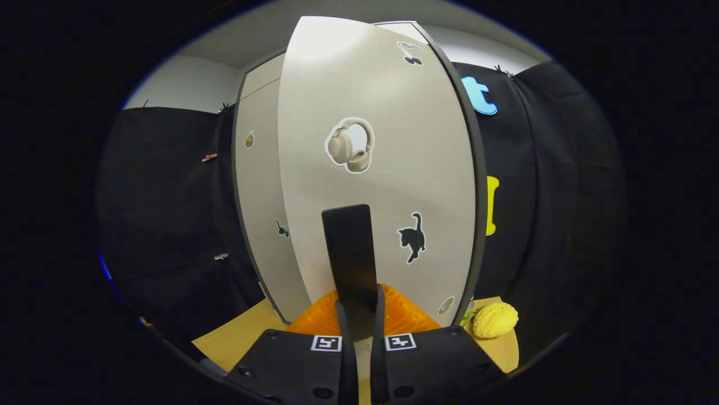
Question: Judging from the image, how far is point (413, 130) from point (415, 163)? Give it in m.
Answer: Approximately 0.03 metres.

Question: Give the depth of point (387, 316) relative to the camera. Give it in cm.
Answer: Roughly 9 centimetres.

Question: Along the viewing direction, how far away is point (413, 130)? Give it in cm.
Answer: It's roughly 12 centimetres from the lens.

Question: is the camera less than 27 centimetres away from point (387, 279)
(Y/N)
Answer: Y

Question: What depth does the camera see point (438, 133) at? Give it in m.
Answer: I'd say 0.12 metres.

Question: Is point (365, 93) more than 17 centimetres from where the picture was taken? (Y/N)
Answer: N

